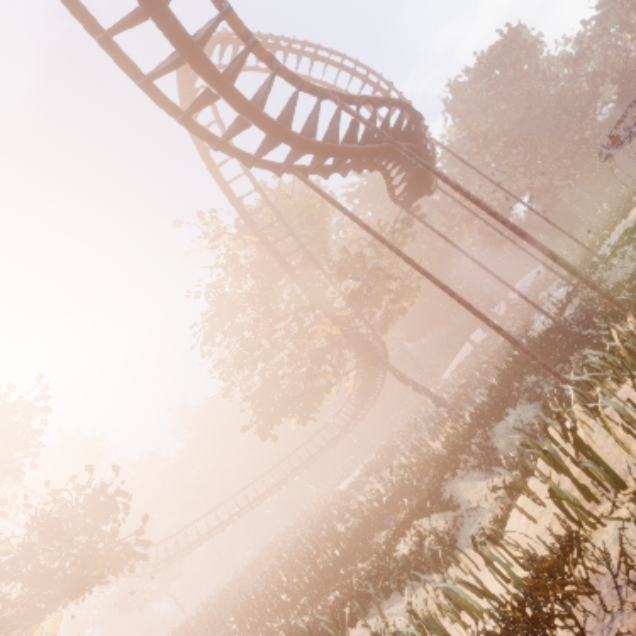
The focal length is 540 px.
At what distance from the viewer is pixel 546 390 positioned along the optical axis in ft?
62.8

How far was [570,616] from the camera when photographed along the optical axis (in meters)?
5.12

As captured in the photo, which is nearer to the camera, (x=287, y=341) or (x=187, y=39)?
(x=187, y=39)

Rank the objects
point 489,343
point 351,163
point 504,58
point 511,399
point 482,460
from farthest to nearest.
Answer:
1. point 504,58
2. point 489,343
3. point 511,399
4. point 482,460
5. point 351,163

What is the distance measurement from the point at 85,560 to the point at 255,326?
45.7 ft

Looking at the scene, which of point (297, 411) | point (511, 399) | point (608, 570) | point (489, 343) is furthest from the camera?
point (489, 343)

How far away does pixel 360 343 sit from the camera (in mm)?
32736

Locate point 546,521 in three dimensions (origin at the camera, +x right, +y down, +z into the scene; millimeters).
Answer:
(3767, 3285, 8623)

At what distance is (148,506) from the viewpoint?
5821 centimetres

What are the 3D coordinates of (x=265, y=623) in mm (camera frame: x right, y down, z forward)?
(-2111, 13784, 26309)

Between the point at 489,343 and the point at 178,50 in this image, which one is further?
the point at 489,343

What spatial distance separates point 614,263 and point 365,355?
1543 centimetres

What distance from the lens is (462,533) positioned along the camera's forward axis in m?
15.7

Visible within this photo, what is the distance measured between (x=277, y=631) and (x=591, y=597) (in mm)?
18798

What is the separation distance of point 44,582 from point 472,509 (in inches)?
583

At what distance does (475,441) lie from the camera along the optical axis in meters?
19.5

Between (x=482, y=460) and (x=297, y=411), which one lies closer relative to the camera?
(x=482, y=460)

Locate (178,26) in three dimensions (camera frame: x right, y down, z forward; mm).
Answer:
(-2299, -5002, 9334)

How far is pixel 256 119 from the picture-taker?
36.1 feet

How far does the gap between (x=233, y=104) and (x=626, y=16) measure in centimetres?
8460

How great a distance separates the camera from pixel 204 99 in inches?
421

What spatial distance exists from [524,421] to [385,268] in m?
17.6

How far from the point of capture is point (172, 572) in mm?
54660
